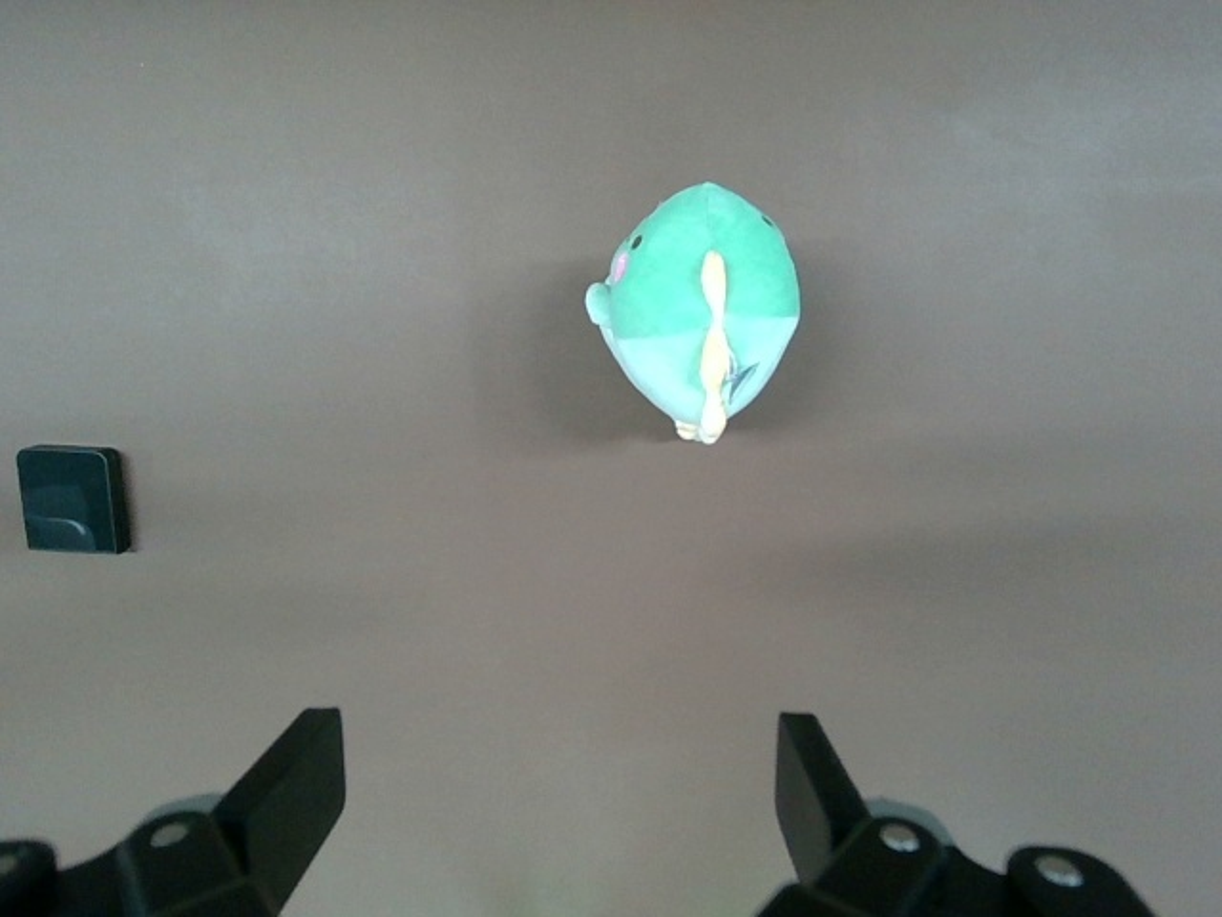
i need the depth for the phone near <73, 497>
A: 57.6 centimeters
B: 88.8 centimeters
A
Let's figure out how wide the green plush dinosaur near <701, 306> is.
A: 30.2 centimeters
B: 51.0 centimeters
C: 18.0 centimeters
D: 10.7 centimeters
D
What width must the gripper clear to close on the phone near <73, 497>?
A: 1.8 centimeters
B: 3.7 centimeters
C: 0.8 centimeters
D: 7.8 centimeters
D
